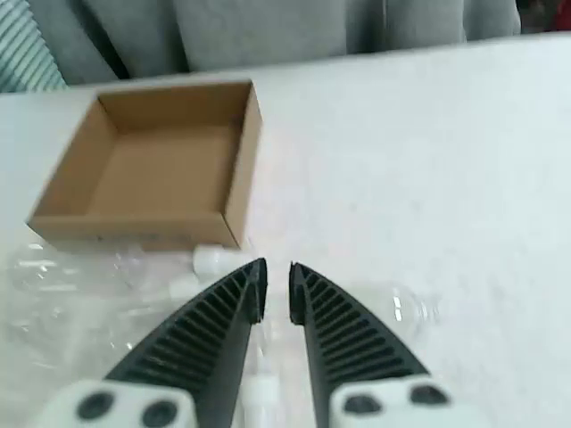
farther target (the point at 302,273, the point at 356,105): the point at 356,105
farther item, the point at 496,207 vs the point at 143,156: the point at 143,156
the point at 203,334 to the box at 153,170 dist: 14 inches
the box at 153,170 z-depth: 17 inches
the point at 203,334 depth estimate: 4 inches
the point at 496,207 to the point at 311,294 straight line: 11 inches
